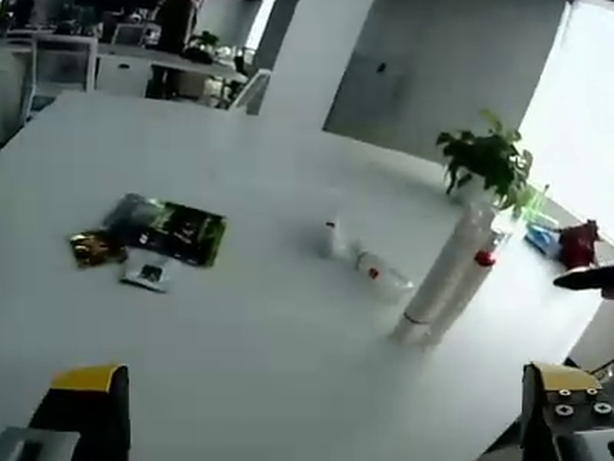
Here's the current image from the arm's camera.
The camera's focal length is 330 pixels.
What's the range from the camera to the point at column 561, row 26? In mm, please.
It's about 1660 mm away.
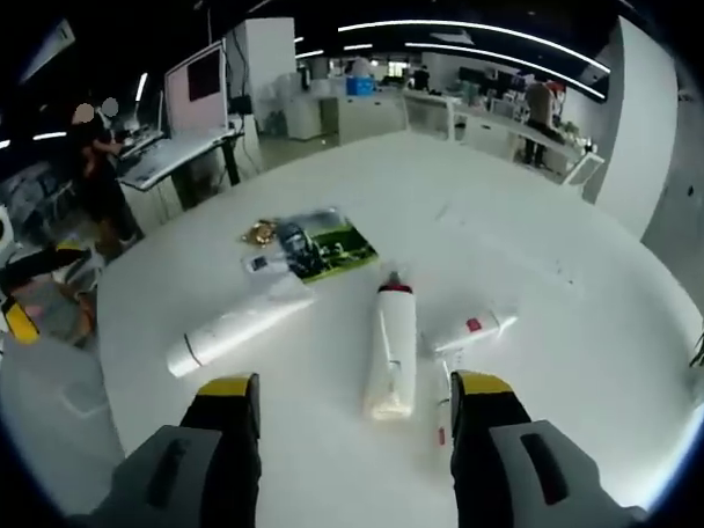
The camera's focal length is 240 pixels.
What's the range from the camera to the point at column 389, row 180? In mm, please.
It's about 533 mm away.
